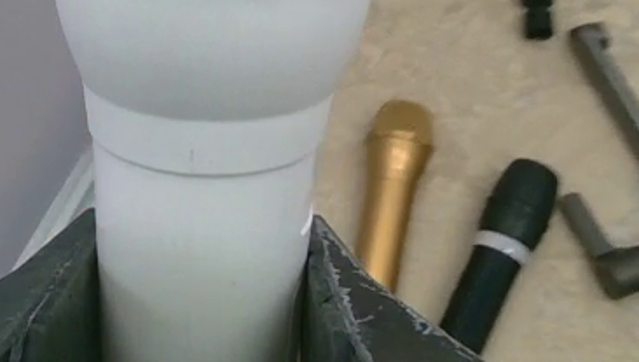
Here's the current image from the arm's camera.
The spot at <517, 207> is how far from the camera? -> About 518 millimeters.
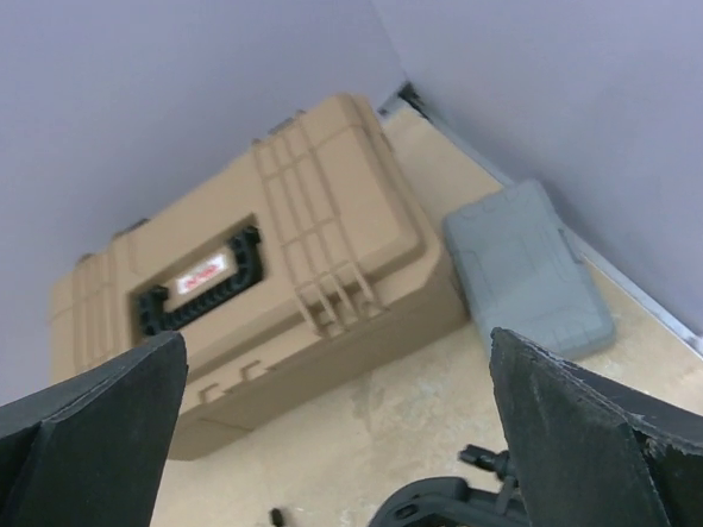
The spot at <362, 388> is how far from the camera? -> About 607 millimeters.
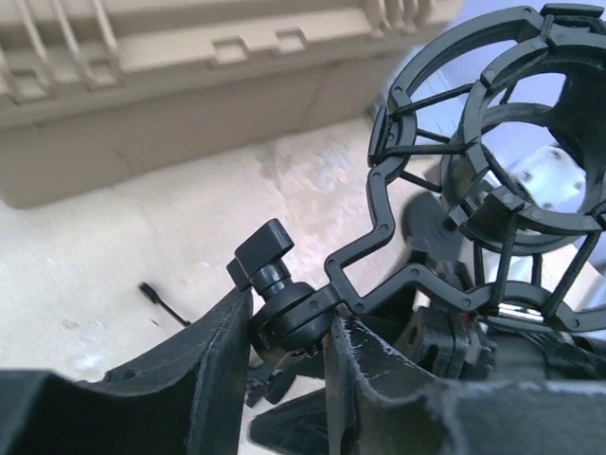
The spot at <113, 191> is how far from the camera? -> About 404 millimeters.
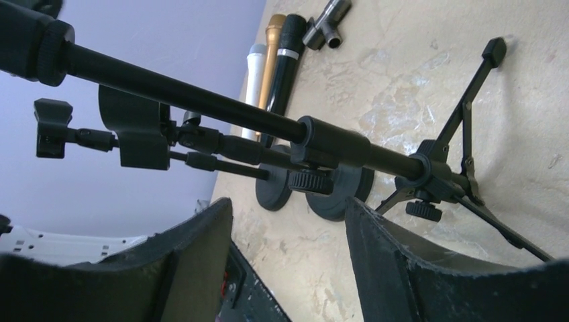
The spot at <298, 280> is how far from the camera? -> About 377 millimeters.
